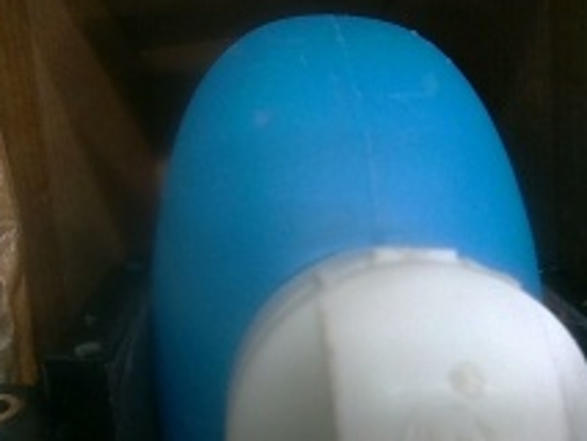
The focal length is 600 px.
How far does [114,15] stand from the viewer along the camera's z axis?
0.576 ft

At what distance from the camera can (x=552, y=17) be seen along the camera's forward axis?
0.346ft

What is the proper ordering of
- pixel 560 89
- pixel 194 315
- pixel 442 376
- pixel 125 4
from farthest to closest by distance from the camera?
pixel 125 4, pixel 560 89, pixel 194 315, pixel 442 376

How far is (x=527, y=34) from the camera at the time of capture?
4.49 inches

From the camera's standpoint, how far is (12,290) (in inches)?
3.02

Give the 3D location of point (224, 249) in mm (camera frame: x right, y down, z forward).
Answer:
(-9, 4, 73)

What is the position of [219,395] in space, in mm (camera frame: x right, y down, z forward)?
(-9, 21, 71)

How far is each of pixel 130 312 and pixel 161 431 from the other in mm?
18

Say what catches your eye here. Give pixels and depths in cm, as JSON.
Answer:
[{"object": "blue bottle", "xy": [343, 199], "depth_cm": 7.1}, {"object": "white cap", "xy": [417, 420], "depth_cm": 5.2}]

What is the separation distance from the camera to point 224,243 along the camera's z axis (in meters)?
0.074

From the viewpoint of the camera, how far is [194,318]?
0.075m

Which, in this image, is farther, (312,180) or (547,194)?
(547,194)

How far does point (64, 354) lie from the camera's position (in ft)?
0.222

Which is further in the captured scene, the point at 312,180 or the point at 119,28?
the point at 119,28

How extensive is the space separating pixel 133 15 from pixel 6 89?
10.2 cm

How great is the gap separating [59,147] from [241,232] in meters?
0.053

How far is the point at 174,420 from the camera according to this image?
0.257 feet

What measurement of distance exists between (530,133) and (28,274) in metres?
0.089
